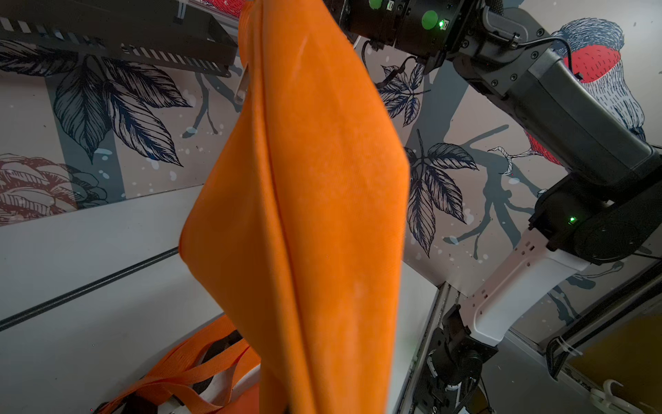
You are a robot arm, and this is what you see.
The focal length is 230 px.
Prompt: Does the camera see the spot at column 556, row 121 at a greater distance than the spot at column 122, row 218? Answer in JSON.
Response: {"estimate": false}

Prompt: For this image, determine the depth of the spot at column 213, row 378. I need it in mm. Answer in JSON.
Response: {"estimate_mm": 351}

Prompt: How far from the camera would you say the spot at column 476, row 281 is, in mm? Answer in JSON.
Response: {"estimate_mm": 695}

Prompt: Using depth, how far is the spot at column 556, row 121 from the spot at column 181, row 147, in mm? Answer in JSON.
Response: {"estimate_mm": 771}

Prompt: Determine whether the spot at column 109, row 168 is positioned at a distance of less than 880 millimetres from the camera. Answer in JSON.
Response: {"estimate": true}

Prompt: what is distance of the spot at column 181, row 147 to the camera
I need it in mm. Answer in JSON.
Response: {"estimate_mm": 649}

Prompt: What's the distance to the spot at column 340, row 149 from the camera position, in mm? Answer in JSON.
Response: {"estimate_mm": 64}

